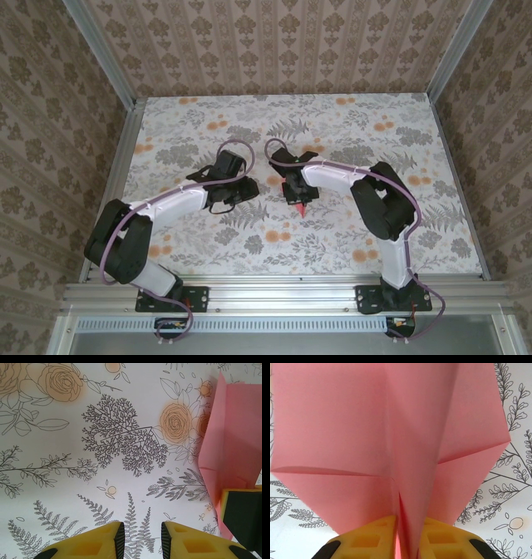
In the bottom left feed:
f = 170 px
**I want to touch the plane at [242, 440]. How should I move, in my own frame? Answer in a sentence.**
Move 0.109 m right, 0.018 m up and 0.107 m forward.

